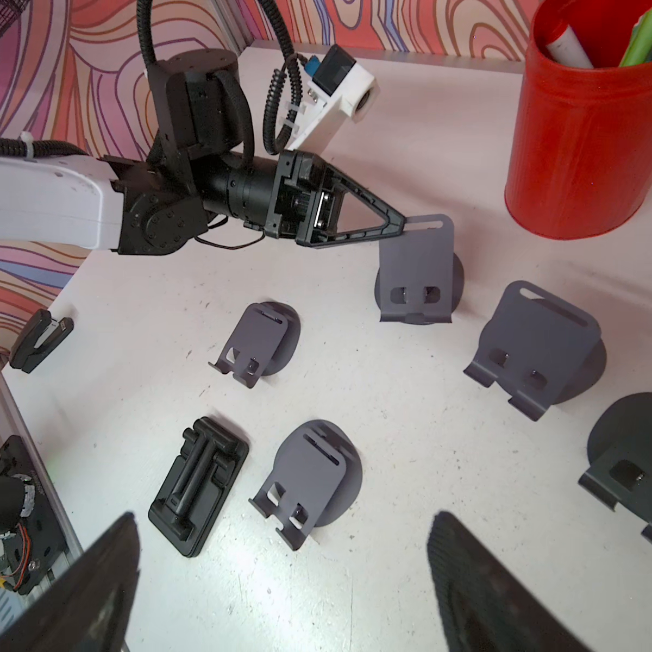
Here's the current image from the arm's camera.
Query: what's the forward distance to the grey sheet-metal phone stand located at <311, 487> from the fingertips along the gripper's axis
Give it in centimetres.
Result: Around 16.8 cm to go.
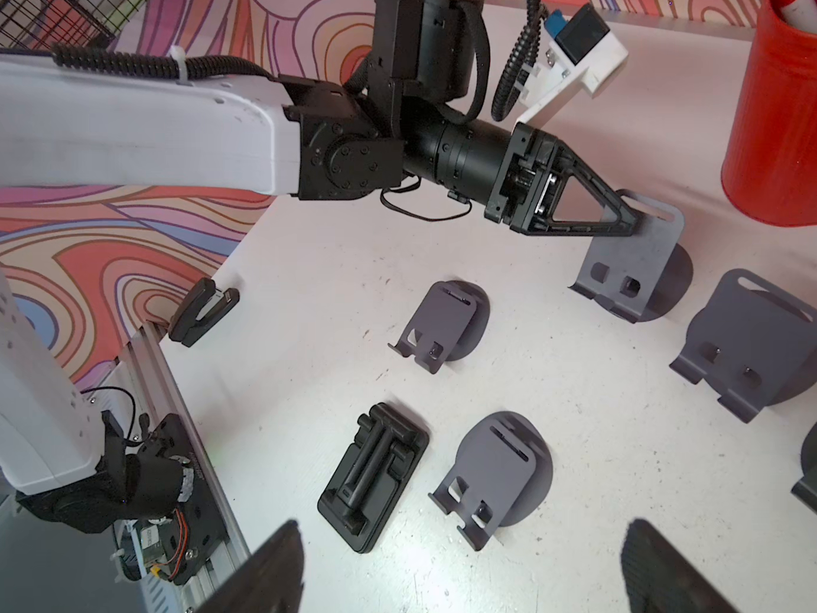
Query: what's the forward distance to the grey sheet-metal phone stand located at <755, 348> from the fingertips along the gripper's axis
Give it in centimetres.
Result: Around 15.8 cm to go.
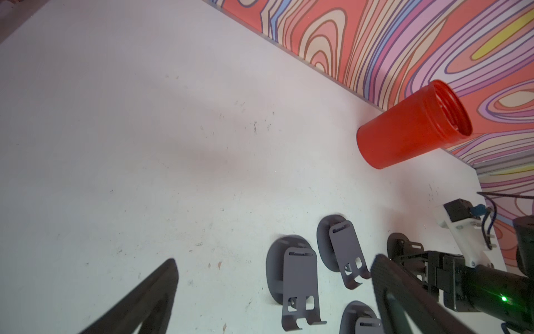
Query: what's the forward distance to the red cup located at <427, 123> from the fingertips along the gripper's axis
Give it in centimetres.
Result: Around 24.4 cm to go.
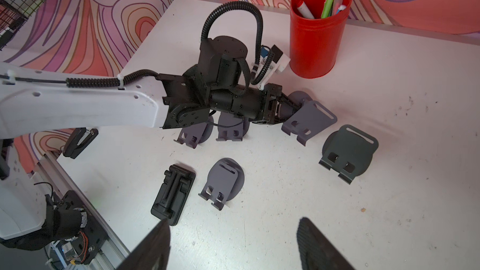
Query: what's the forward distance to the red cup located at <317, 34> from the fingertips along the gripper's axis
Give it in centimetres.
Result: Around 30.7 cm to go.
